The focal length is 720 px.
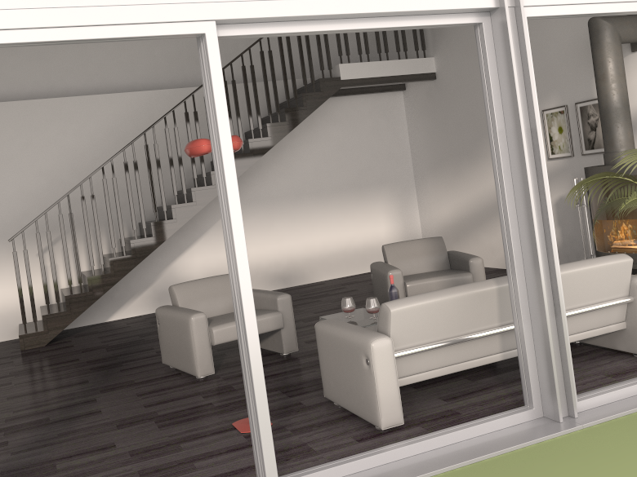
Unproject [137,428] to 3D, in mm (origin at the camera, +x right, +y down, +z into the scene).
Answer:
(-1185, 1242, 4792)

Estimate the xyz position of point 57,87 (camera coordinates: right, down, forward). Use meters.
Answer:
(-3.74, -2.17, 10.18)

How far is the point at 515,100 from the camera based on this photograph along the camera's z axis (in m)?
3.77

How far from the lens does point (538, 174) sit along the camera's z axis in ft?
12.6

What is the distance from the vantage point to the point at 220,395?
533 centimetres

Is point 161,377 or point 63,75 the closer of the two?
point 161,377

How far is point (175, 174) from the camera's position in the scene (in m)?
9.86

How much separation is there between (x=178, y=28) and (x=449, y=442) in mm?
2430

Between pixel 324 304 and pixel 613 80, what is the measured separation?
4.00 m

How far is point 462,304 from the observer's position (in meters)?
4.28

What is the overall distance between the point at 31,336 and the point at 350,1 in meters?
6.36

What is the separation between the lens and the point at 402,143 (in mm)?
11195

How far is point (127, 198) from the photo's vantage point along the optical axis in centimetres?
962

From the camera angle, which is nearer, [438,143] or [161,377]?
[161,377]

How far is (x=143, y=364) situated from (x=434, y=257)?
121 inches

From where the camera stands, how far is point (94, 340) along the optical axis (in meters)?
8.29

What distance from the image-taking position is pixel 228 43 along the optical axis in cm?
1113

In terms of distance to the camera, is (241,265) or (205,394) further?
(205,394)

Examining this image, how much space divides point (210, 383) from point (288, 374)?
62cm

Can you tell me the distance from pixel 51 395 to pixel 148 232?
11.0ft

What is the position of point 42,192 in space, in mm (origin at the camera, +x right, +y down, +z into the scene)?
(-3556, -598, 9202)

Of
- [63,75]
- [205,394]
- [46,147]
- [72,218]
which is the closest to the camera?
[205,394]

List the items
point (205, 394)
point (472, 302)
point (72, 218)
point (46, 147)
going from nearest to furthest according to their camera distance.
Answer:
point (472, 302), point (205, 394), point (72, 218), point (46, 147)
